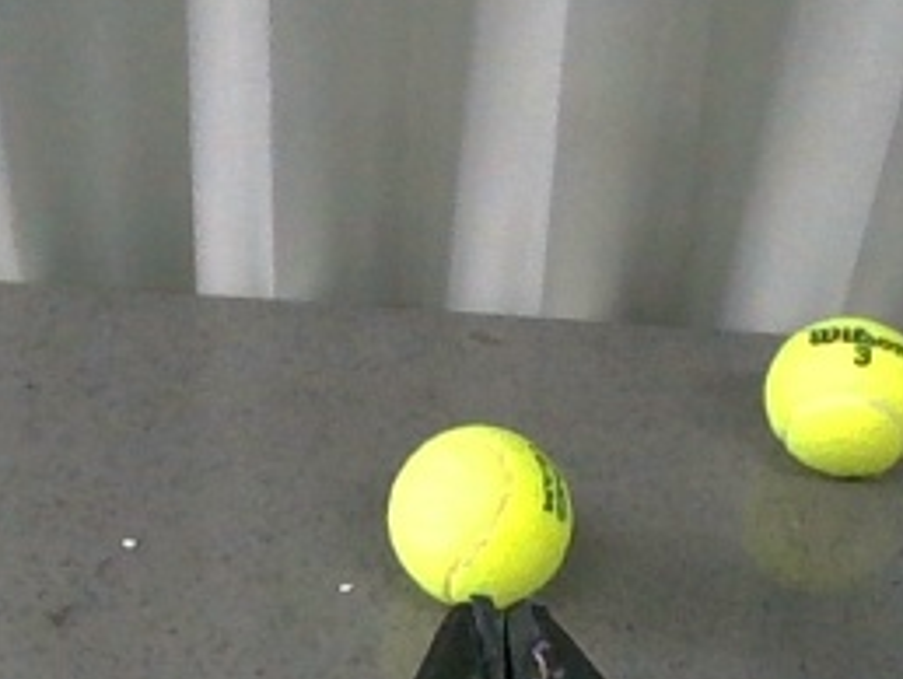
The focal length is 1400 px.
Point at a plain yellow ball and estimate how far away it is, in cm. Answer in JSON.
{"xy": [852, 379], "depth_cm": 58.2}
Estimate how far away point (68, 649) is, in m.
0.496
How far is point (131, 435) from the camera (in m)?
0.615
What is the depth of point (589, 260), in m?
0.712
